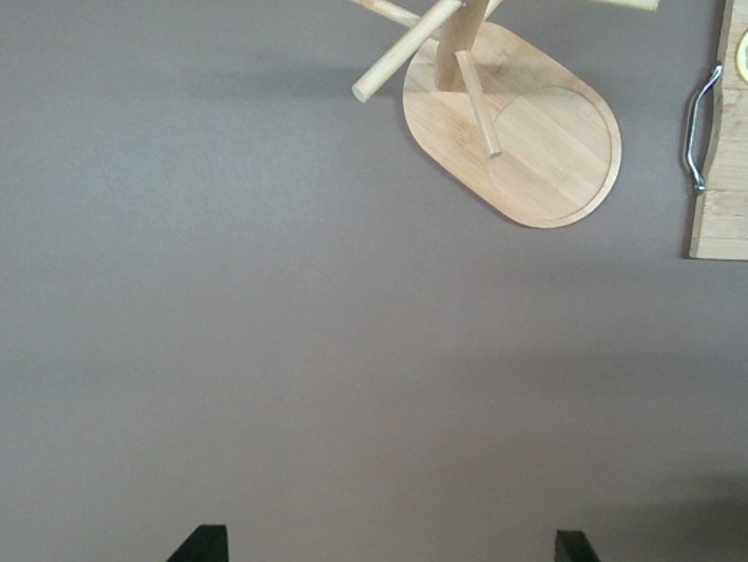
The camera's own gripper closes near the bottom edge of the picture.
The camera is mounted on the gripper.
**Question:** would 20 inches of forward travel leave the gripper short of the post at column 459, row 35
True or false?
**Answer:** False.

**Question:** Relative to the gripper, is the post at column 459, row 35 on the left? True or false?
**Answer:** False.

